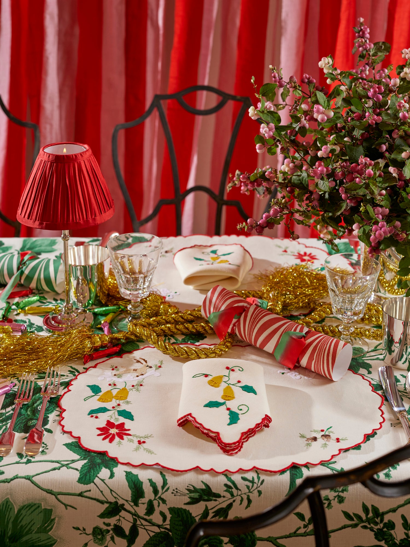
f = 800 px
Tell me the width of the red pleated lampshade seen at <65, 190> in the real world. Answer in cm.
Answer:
Approximately 13.7 centimeters
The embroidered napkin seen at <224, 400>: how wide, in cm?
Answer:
Approximately 12.7 centimeters
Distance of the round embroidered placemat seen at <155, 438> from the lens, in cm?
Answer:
Approximately 101.6 centimeters
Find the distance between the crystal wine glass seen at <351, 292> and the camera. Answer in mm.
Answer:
Approximately 1199 millimeters
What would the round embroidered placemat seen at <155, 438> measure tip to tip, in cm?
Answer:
Approximately 42.1 centimeters
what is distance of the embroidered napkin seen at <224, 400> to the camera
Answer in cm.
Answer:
Approximately 105.0 centimeters
